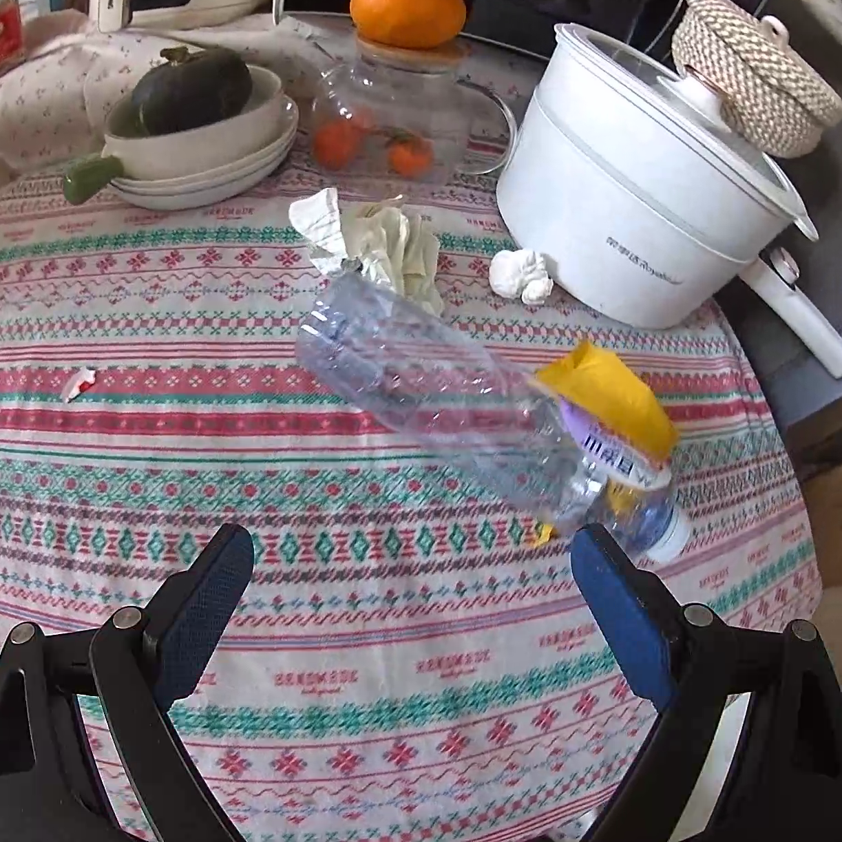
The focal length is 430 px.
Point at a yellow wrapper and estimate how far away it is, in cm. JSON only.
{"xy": [614, 402], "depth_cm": 23.0}
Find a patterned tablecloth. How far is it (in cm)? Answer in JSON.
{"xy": [153, 471], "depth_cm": 19.9}
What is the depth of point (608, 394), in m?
0.23
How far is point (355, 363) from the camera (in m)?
0.20
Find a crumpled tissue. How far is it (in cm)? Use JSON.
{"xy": [387, 244], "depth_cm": 24.9}
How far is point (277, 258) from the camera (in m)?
0.28
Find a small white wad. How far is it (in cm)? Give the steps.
Location: (521, 276)
Edge pixels: (489, 265), (554, 285)
Apparent size = √((554 − 489)² + (285 − 265)²) = 68 px
Real size ≈ 4.9 cm
Distance from the camera = focal length × real size / apparent size = 430 × 4.9 / 68 = 31.0 cm
